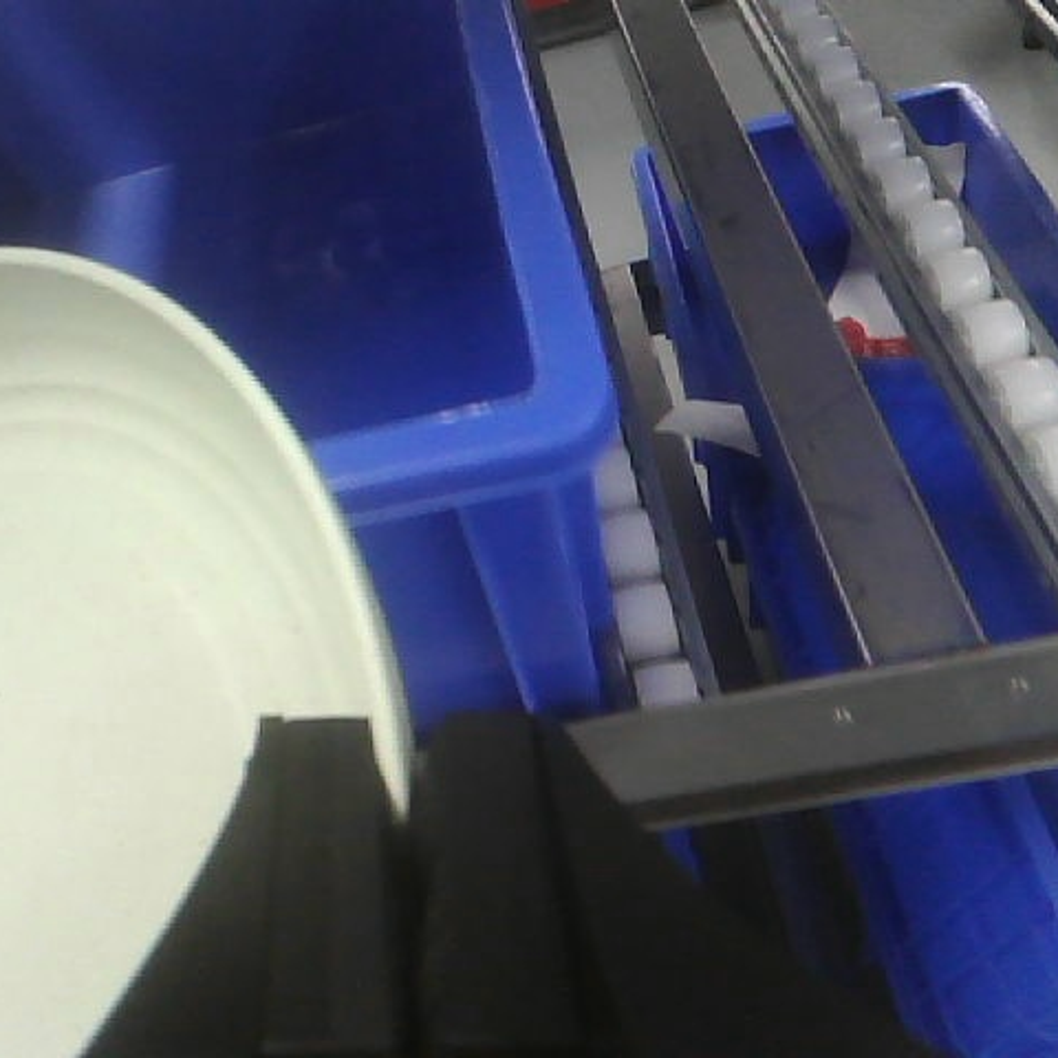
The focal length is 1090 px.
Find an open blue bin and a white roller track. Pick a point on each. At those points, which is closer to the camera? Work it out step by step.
Open blue bin: pixel (366, 267), depth ~ 59.1 cm
White roller track: pixel (997, 329), depth ~ 45.9 cm
Compare the depths: 45.9 < 59.1
Answer: white roller track
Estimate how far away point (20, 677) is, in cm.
16.9
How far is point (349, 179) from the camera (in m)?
0.640
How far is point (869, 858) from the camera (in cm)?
70.0
